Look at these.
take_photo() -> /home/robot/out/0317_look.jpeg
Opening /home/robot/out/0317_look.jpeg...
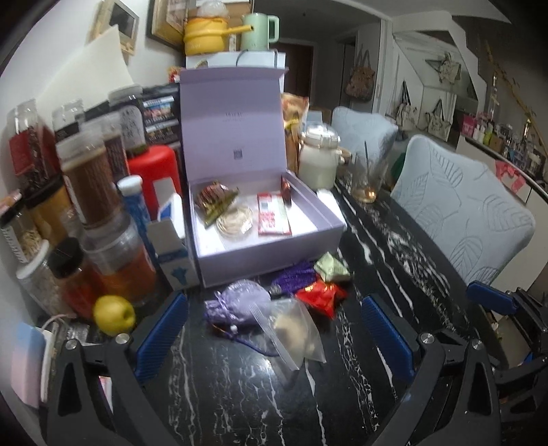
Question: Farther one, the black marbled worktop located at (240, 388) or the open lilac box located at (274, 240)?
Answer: the open lilac box

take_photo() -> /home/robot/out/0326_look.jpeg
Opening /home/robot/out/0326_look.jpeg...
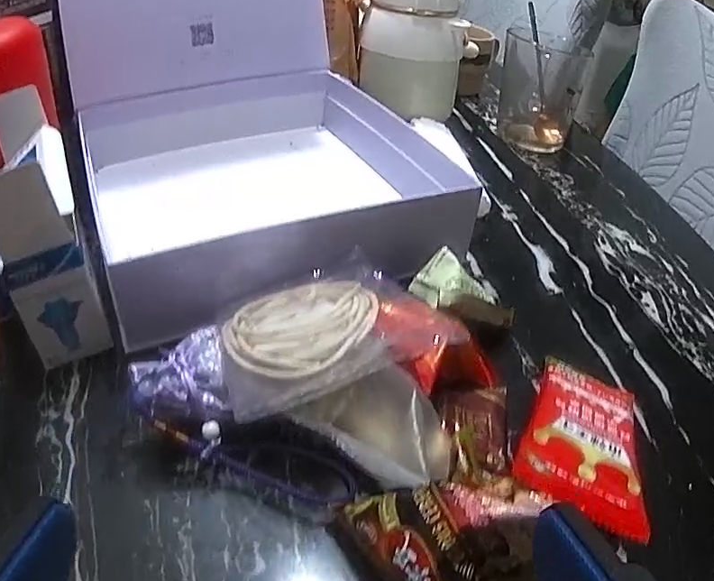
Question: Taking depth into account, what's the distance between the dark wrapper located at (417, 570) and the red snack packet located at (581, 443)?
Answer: roughly 0.086 metres

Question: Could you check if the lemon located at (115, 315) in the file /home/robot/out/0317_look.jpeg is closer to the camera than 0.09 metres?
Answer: no

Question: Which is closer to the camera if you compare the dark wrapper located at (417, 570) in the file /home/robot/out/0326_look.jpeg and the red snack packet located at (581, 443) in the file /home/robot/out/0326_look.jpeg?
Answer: the dark wrapper

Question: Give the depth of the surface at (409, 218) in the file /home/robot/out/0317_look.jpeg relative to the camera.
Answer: roughly 0.452 metres

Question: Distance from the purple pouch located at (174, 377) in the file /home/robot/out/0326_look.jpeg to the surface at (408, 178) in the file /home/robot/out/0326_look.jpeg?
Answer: roughly 0.242 metres

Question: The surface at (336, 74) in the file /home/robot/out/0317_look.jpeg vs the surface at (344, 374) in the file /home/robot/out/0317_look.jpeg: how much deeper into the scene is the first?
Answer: roughly 2.296 metres

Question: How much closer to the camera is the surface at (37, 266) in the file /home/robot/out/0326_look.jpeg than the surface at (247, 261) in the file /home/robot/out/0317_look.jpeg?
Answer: 0.055 metres

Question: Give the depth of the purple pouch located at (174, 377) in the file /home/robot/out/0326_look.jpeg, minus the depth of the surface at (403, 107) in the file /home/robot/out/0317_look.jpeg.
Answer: -1.285 metres

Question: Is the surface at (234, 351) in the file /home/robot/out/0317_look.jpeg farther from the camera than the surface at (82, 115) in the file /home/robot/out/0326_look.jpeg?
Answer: no

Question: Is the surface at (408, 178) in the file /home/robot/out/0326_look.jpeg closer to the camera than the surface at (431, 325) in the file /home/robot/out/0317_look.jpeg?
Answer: no

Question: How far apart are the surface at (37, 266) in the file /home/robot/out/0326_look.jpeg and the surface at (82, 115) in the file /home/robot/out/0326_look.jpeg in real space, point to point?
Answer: roughly 0.214 metres

